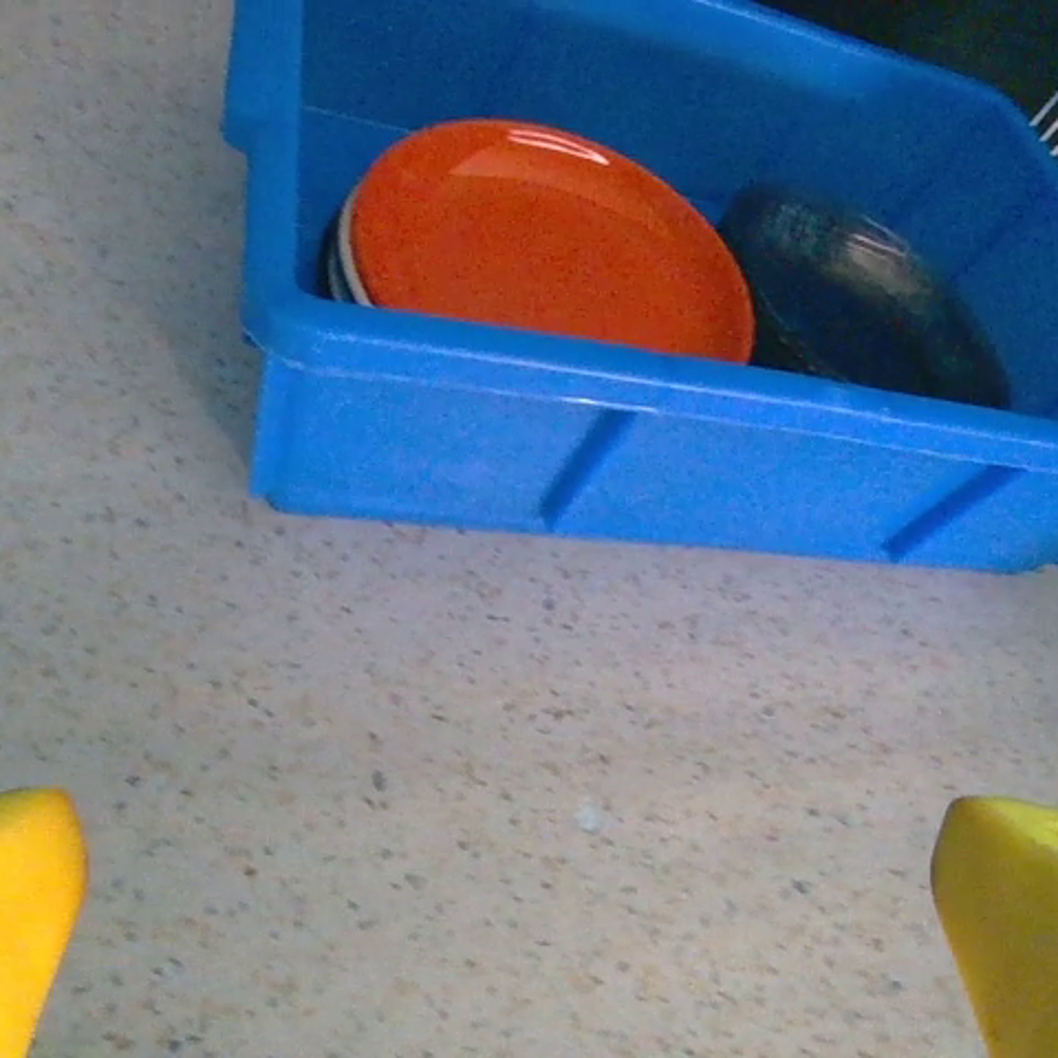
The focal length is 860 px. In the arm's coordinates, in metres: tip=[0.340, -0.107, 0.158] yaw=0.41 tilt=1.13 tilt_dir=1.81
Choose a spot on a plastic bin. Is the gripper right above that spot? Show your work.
Plastic bin: at (397, 417)
Spot straight below the gripper: (296, 1005)
Offset right in the picture ≈ -0.003 m
Offset up in the picture ≈ 0.131 m
Picture right, in the arm's axes = (cos(yaw), sin(yaw)) = (cos(0.41), sin(0.41)) = (0.917, 0.399)
Picture up, in the arm's axes = (-sin(yaw), cos(yaw)) = (-0.399, 0.917)
Move = offset right · picture right + offset up · picture up = -0.003 · (0.917, 0.399) + 0.131 · (-0.399, 0.917) = (-0.055, 0.119) m
Target = tip + move = (0.340, -0.107) + (-0.055, 0.119) = (0.285, 0.012) m
Distance to move = √((-0.055)² + 0.119²) = 0.131 m
Lined up (within 0.02 m)? 0.131 ≥ 0.02, so no
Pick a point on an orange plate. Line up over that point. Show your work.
Orange plate: at (490, 221)
Spot straight below the gripper: (296, 1005)
Offset right in the picture ≈ 0.028 m
Offset up in the picture ≈ 0.264 m
Picture right, in the arm's axes = (cos(yaw), sin(yaw)) = (cos(0.41), sin(0.41)) = (0.917, 0.399)
Picture up, in the arm's axes = (-sin(yaw), cos(yaw)) = (-0.399, 0.917)
Move = offset right · picture right + offset up · picture up = 0.028 · (0.917, 0.399) + 0.264 · (-0.399, 0.917) = (-0.080, 0.253) m
Target = tip + move = (0.340, -0.107) + (-0.080, 0.253) = (0.260, 0.146) m
Distance to move = √((-0.080)² + 0.253²) = 0.265 m
Lined up before moving (within 0.02 m)? 0.265 ≥ 0.02, so no
